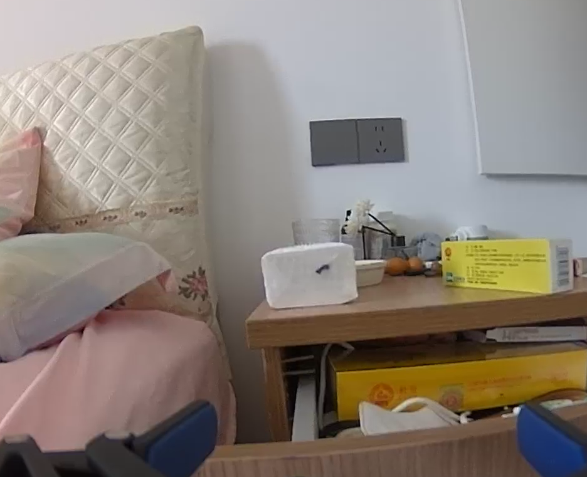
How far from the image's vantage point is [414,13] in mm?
835

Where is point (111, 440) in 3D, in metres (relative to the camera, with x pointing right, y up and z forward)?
(-0.042, -0.043, 0.091)

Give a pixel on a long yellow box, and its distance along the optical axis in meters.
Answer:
(456, 377), 0.397 meters

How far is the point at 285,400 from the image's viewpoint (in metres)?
0.413

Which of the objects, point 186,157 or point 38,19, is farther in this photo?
point 38,19

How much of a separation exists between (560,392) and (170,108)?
2.288ft

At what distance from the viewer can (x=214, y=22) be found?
0.858m

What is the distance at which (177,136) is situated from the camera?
0.742 metres

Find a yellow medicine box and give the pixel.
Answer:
(507, 265)

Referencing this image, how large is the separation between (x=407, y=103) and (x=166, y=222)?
0.485 m

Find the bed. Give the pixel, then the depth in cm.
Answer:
(31, 370), 32.8 cm

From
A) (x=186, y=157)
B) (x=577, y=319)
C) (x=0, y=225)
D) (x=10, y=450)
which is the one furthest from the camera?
(x=186, y=157)

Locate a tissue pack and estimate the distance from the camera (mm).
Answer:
(310,276), 440 mm

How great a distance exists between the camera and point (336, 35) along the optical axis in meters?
0.845

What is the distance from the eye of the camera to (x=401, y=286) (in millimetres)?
537

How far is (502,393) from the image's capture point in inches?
15.61

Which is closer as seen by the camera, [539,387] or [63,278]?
[539,387]

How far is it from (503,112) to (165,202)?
631 mm

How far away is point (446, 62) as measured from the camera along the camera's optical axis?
83.1 cm

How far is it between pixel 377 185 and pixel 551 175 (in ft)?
1.160

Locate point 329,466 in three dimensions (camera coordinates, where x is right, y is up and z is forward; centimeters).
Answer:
(1.4, -10.0, 18.6)

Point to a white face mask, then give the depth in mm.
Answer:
(406, 417), 357 mm
